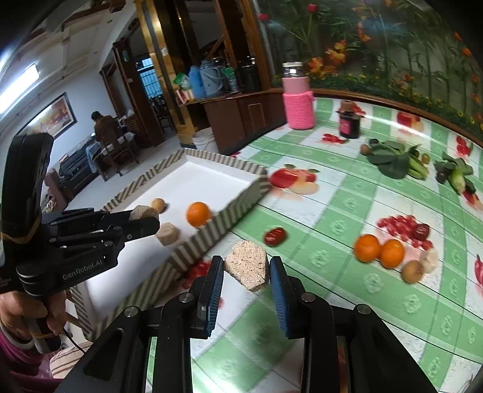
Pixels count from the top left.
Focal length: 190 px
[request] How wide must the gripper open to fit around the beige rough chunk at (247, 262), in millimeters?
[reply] 30 mm
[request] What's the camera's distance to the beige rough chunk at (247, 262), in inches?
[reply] 4.6 in
